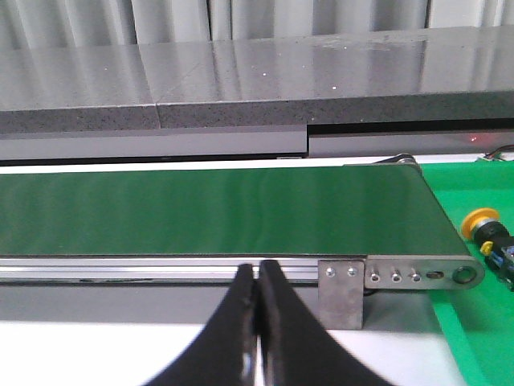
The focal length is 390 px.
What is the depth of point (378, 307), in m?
0.338
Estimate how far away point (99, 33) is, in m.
1.190
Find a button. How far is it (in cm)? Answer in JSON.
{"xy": [487, 236], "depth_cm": 36.7}
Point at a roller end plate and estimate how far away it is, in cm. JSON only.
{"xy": [426, 277], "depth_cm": 28.6}
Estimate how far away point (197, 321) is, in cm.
33.8
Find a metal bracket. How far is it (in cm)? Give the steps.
Position in the image: (341, 291)
Edge pixels: (318, 294), (363, 294)
Apparent size = 363 - 318 = 45 px
True size ≈ 3.4 cm
Distance from the camera = focal length · true size / apparent size = 390 · 3.4 / 45 = 29.5 cm
